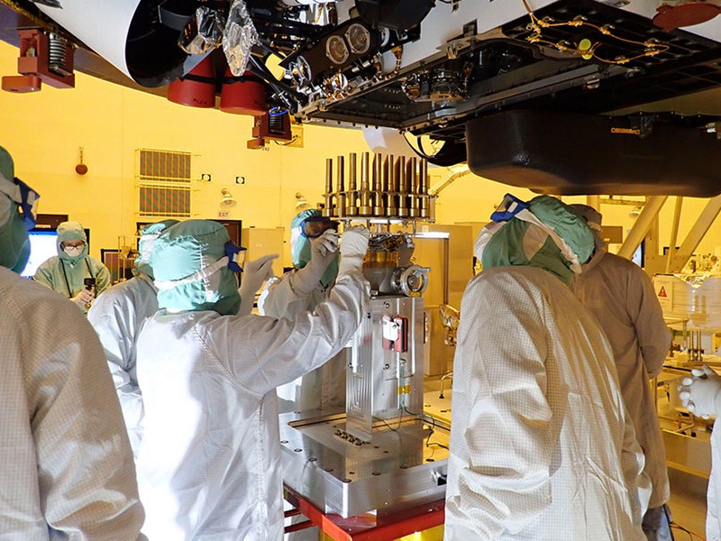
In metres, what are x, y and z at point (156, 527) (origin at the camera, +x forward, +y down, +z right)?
(1.67, 0.76, -0.60)

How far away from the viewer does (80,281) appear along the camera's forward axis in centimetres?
431

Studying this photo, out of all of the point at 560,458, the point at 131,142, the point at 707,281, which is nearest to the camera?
the point at 560,458

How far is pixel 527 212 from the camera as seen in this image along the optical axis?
156 centimetres

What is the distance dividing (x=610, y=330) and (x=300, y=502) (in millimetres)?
1447

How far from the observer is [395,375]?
198cm

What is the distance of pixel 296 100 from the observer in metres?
2.04

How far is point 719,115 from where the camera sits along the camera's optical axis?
2.05 m

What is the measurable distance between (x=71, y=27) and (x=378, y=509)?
165cm

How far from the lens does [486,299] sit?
1440 millimetres

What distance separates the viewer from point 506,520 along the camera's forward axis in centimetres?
125

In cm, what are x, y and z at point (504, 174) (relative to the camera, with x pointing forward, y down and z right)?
(194, -33, 50)

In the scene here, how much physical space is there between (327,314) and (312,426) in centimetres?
64

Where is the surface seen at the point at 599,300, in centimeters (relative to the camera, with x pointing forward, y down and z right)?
(238, 13, 102)

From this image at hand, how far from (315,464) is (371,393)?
30 centimetres

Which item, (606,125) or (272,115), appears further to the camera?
(272,115)

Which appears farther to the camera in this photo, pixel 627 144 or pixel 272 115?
pixel 272 115

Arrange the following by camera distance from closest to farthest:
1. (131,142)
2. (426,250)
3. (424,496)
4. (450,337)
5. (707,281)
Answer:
(424,496) → (450,337) → (707,281) → (426,250) → (131,142)

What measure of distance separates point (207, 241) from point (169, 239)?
0.11 m

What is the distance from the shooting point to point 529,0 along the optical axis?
3.92 ft

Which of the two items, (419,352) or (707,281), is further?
(707,281)

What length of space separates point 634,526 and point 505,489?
47cm

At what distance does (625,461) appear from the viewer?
1.50 metres
